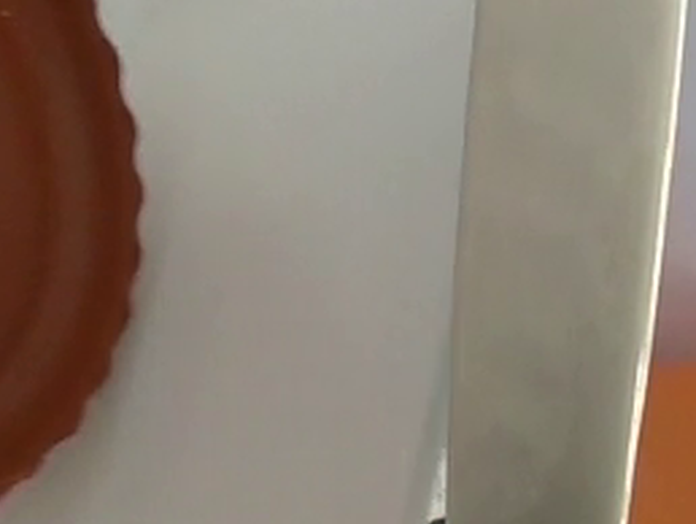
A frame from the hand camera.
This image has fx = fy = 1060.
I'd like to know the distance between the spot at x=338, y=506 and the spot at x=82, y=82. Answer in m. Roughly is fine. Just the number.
0.13
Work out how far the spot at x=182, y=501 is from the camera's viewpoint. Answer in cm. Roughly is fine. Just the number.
26
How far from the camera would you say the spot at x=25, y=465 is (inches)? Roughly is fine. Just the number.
10
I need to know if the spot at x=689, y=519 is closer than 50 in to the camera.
yes
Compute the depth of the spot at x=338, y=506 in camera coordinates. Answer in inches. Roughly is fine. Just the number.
10
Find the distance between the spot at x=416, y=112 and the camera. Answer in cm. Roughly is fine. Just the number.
30
